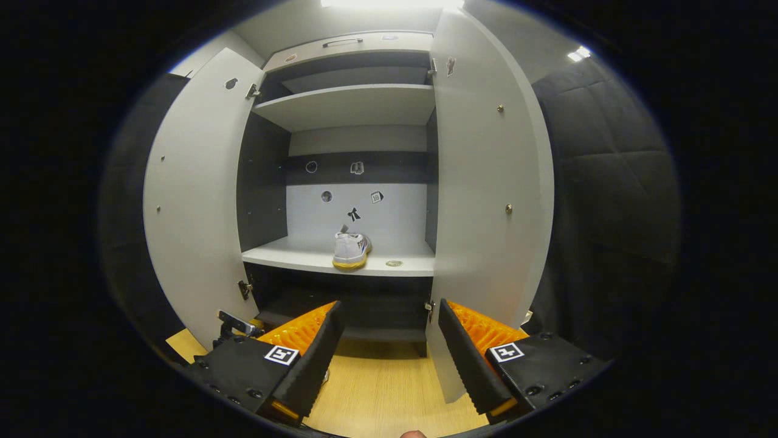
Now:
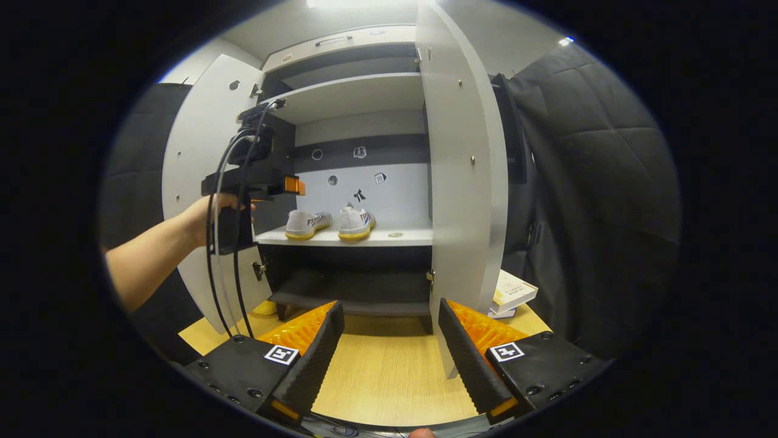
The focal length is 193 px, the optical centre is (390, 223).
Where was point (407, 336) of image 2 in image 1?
[402, 359]
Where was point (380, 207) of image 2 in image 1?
[375, 229]
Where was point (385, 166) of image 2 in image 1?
[383, 185]
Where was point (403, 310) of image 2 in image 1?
[397, 337]
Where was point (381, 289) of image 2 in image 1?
[374, 313]
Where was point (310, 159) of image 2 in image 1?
[303, 172]
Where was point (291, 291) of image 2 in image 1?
[279, 310]
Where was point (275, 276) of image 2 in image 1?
[262, 294]
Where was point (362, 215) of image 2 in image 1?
[359, 242]
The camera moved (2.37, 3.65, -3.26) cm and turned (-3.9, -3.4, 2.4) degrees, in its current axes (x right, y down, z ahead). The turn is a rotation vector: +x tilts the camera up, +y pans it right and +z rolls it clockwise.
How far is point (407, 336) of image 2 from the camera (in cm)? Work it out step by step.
In image 1: (402, 359)
Lens distortion: too large to triangulate
Depth by eye ~ 50.4 cm
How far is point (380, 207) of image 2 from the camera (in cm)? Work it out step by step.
In image 1: (375, 229)
Lens distortion: small
Corrected for the turn = (375, 229) rotated by (3.9, 3.4, -2.4) degrees = (386, 216)
Shift in y = 216 - 207 = 9 px, too small to triangulate
Depth by eye ~ 62.0 cm
